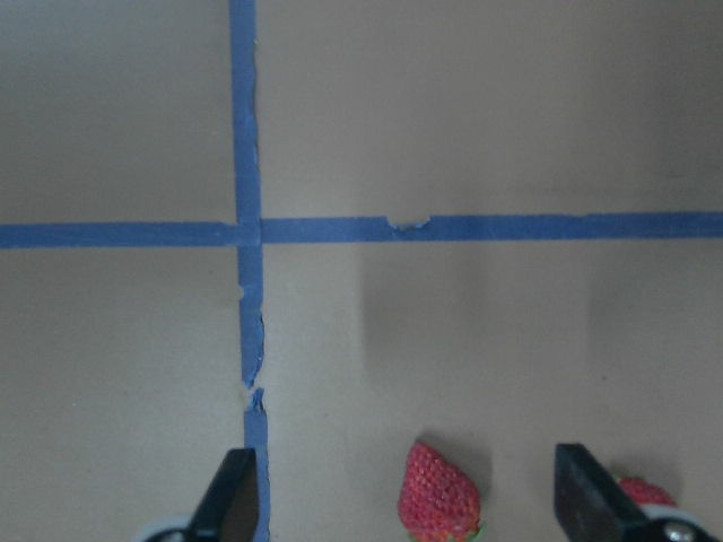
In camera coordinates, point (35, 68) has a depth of 0.204 meters.
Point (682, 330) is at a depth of 0.200 meters.
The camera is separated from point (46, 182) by 0.209 meters.
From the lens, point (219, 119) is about 0.202 meters away.
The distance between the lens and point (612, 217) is 0.197 meters.
